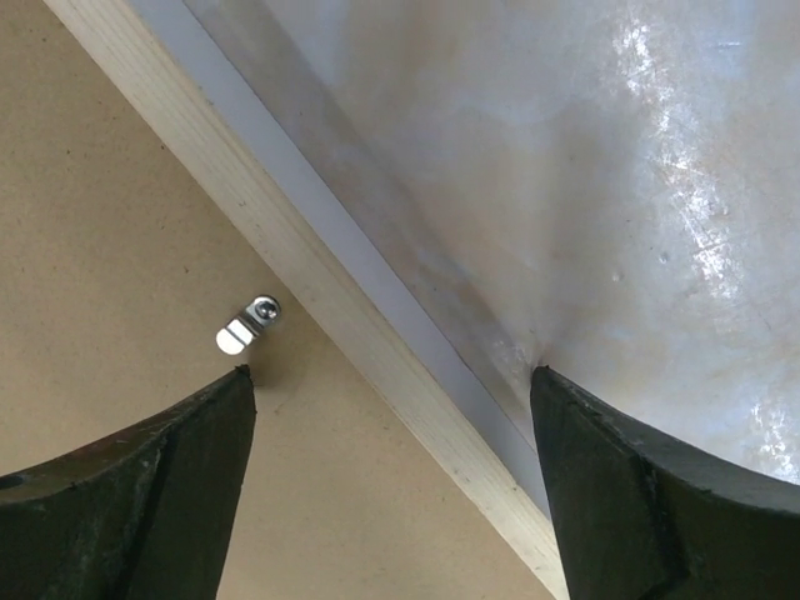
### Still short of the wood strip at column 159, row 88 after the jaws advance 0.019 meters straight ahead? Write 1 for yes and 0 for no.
1

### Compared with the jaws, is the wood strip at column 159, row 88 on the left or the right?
Left, as far as I can tell.

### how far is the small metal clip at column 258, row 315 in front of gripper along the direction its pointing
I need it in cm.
1.0 centimeters ahead.

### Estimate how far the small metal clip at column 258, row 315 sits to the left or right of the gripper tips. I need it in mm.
Roughly 36 millimeters left.

